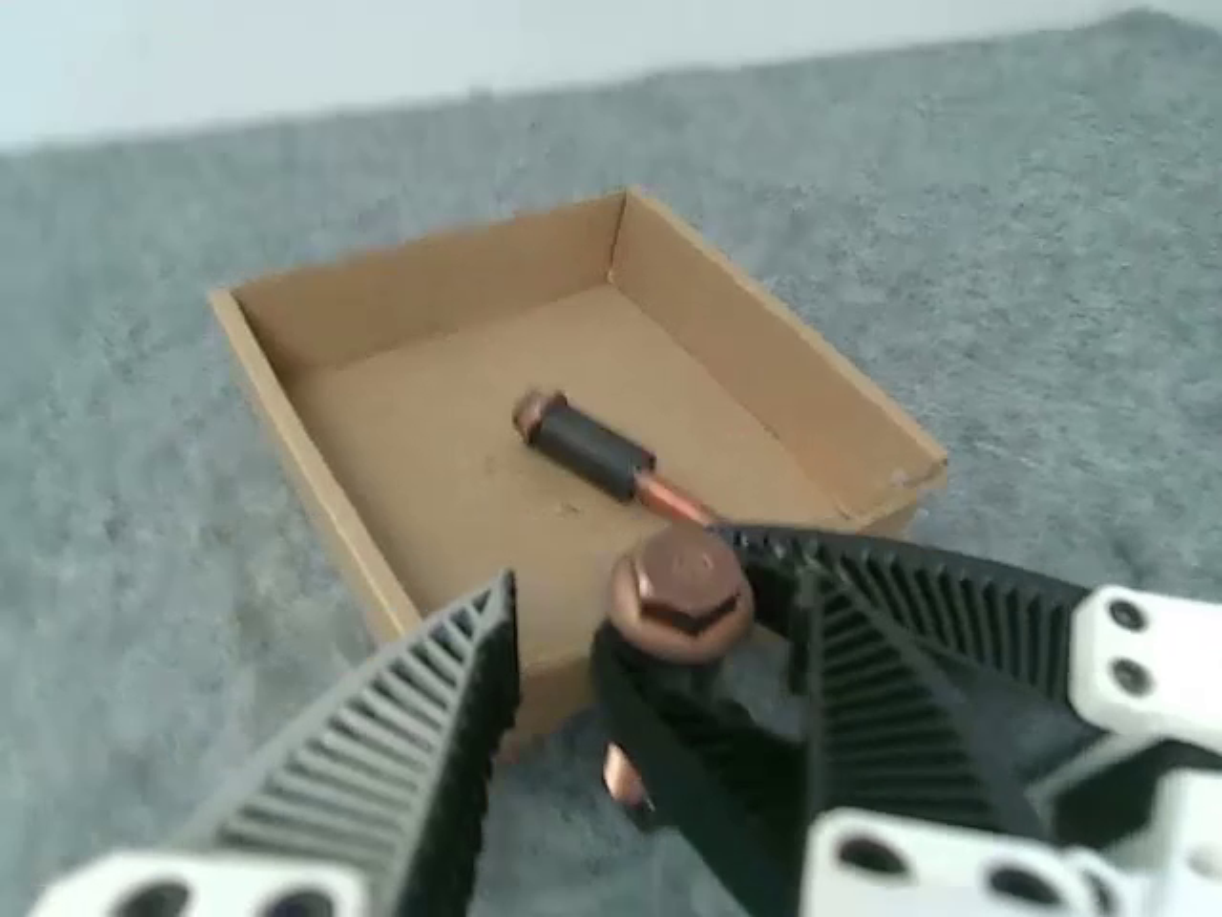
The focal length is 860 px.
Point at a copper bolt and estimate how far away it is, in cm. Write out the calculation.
Location: (680, 602)
Opposite edges: (635, 644), (731, 548)
Size in the image = √((731 - 635)² + (644 - 548)²) = 136 px
Actual size ≈ 1.9 cm
Depth = focal length × actual size / size in the image = 860 × 1.9 / 136 = 12.0 cm
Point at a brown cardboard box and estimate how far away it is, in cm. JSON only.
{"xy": [388, 362], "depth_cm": 26.1}
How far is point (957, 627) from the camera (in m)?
0.117
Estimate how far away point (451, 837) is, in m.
0.087
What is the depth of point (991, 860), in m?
0.071
